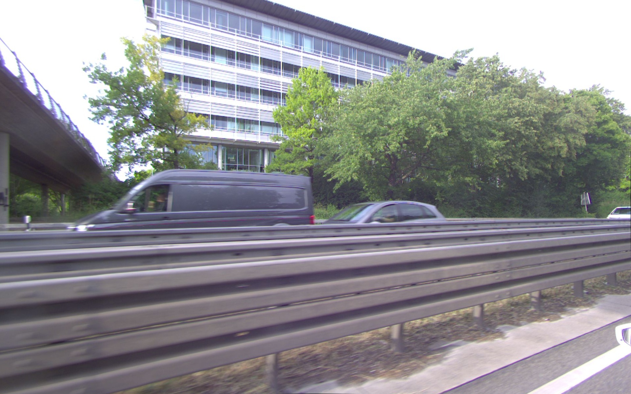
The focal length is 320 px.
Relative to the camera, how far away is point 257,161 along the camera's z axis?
37.4 m

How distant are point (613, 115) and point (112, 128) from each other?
155 feet

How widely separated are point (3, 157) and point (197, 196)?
10756 millimetres

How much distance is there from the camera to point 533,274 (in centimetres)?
420

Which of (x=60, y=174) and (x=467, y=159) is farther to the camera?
(x=60, y=174)

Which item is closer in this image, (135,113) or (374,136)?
(374,136)

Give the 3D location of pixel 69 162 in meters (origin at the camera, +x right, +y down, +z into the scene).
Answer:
(-16.81, -2.39, 21.89)

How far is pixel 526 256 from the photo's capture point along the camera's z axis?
400 cm

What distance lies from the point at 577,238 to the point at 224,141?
33.5 metres

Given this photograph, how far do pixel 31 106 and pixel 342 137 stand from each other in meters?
14.7

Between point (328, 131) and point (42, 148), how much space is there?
17353 millimetres

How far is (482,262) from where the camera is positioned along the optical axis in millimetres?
3489

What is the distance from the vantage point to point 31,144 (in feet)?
53.7

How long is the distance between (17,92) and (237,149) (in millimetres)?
27574

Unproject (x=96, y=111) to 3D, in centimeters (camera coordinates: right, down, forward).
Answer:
(-1362, -520, 1991)

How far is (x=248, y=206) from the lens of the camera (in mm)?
9572

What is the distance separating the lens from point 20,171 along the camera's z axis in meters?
23.3

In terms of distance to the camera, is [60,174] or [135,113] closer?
[135,113]

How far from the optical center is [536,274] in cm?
423

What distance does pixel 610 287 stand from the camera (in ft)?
19.2

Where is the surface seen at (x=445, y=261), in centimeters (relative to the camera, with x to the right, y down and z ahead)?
(130, 61, 328)

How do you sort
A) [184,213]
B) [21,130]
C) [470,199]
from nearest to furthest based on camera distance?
[184,213] < [21,130] < [470,199]

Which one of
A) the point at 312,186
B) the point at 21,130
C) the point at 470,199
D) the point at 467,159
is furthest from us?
the point at 470,199
